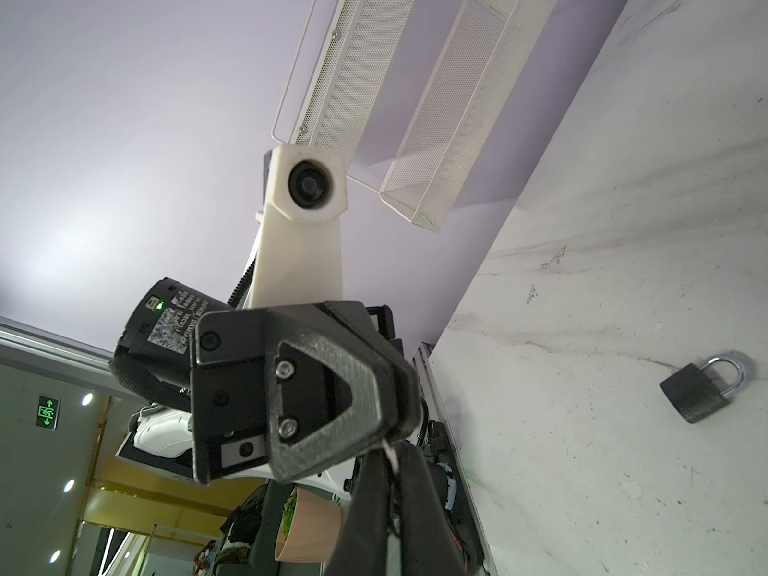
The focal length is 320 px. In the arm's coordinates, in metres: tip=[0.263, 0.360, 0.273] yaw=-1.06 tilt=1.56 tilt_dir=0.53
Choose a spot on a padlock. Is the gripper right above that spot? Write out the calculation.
Padlock: pixel (695, 397)
Where the gripper would land: (387, 463)
Offset right in the image: about 0.022 m
Offset up in the image: about 0.109 m
Image right, in the arm's axes = (cos(yaw), sin(yaw)) = (cos(-1.06), sin(-1.06)) = (0.489, -0.872)
Image up, in the arm's axes = (-sin(yaw), cos(yaw)) = (0.872, 0.489)
Move = offset right * image right + offset up * image up = 0.022 * (0.489, -0.872) + 0.109 * (0.872, 0.489) = (0.106, 0.034) m
Target = tip + move = (0.263, 0.360) + (0.106, 0.034) = (0.369, 0.394) m
Length of the move = sqrt(0.106^2 + 0.034^2) = 0.111 m
Lined up (within 0.02 m)? 0.111 >= 0.02, so no
